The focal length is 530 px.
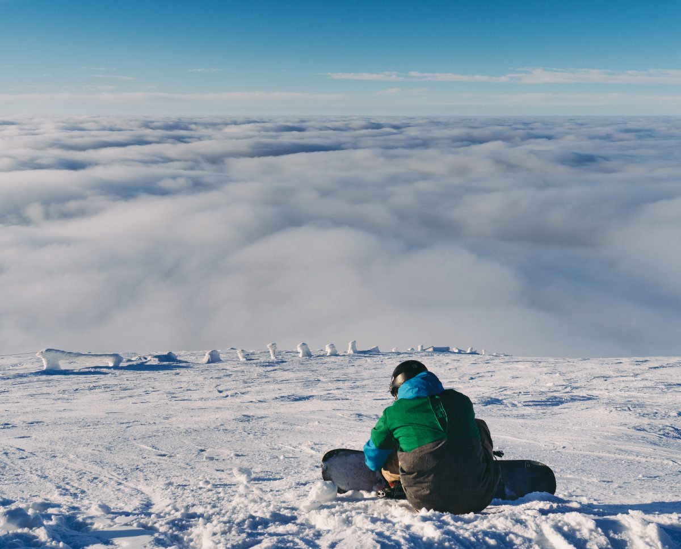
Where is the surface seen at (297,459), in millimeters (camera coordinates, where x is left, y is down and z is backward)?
(430, 1857, -5328)

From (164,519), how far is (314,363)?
9.18m

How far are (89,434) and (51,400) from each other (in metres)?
2.80

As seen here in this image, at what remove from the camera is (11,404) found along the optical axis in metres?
8.28

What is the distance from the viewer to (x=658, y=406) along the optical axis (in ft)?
25.2

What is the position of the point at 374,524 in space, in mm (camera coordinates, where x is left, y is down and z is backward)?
(-192, 1423, -3025)

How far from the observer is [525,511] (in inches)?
121

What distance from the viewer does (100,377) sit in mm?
10742

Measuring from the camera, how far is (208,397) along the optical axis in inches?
353

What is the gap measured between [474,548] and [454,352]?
38.1 feet

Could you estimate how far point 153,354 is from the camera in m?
12.9

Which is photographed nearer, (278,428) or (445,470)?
(445,470)

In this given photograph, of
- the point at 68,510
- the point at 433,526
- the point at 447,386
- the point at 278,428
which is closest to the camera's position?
the point at 433,526

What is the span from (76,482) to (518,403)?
6373 mm

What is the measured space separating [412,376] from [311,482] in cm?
168

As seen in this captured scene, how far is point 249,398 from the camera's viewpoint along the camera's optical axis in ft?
29.0

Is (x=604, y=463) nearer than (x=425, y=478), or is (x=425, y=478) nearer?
(x=425, y=478)

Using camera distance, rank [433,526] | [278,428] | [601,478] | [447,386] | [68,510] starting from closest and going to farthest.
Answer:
[433,526]
[68,510]
[601,478]
[278,428]
[447,386]

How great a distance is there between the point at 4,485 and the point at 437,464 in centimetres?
379

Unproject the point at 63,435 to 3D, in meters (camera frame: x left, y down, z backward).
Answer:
(3.31, 1.92, -6.34)

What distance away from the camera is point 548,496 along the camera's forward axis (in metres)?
3.62

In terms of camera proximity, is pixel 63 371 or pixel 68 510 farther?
pixel 63 371

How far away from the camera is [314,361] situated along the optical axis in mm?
12703
